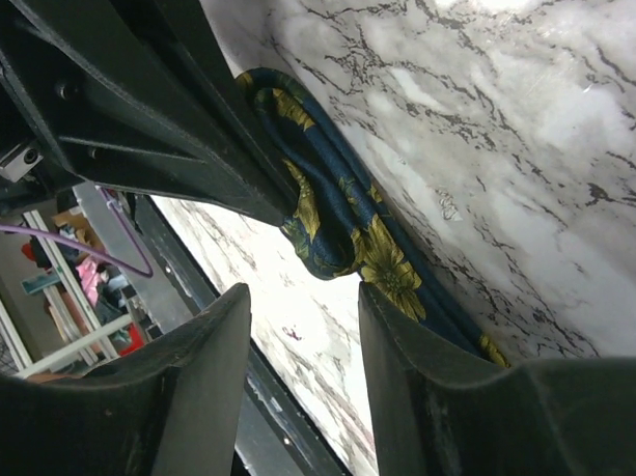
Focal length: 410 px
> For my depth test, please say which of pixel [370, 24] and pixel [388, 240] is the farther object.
pixel [388, 240]
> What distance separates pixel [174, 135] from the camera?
130 millimeters
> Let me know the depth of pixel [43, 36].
107 millimeters
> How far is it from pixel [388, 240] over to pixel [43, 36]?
119 millimeters
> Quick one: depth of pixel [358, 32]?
124 millimeters
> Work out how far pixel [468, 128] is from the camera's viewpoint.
111 millimeters
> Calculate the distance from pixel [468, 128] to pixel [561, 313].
59 millimeters
